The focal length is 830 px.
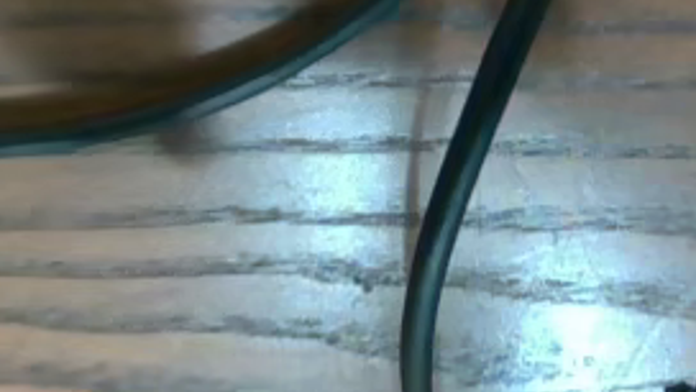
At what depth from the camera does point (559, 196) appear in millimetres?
127

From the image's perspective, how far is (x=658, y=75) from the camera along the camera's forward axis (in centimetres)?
11.7

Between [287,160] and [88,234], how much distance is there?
0.034 meters

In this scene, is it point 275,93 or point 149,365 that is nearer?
point 275,93

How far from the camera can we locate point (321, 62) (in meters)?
0.118

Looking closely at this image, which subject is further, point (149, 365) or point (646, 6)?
point (149, 365)

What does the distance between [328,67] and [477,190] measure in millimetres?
30

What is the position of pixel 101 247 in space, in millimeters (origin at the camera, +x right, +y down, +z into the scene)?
(-38, 8, 134)

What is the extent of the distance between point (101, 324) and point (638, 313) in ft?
0.292

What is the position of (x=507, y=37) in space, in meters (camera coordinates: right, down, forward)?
(0.022, -0.022, 0.114)

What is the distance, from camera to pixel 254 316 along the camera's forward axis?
0.457 feet

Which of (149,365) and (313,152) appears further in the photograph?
(149,365)

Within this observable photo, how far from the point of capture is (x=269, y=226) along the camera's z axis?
0.131m

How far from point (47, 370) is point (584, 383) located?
0.302 feet

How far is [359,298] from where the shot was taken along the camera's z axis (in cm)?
13.7

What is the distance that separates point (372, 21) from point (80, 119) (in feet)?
0.147

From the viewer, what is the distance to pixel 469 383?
145 millimetres

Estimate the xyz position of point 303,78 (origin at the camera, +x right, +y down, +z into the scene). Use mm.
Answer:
(-6, -17, 119)

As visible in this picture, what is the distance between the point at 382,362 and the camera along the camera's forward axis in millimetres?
143

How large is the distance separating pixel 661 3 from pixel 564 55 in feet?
0.049

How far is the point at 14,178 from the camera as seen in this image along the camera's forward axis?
12.8cm
